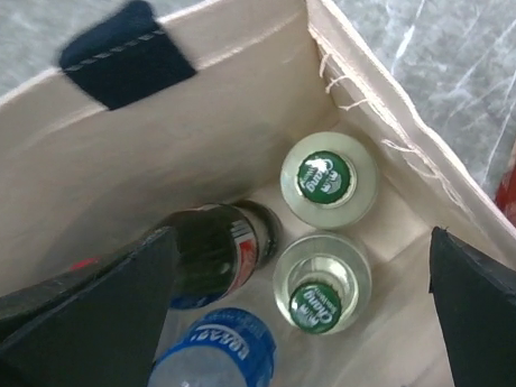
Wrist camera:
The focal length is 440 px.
If a vertical line is drawn on the image halfway between the green-capped bottle @ (329,172) and the blue-capped bottle @ (208,385), is the blue-capped bottle @ (208,385) to its left or right? left
If this photo were printed on clear film and viewed from the front, would the blue-capped bottle @ (208,385) be on the left or right of the green-capped bottle @ (329,172)? left
If the photo were flipped upside down, which of the green-capped bottle @ (329,172) or the blue-capped bottle @ (208,385) would end up nearer the bottom edge? the green-capped bottle
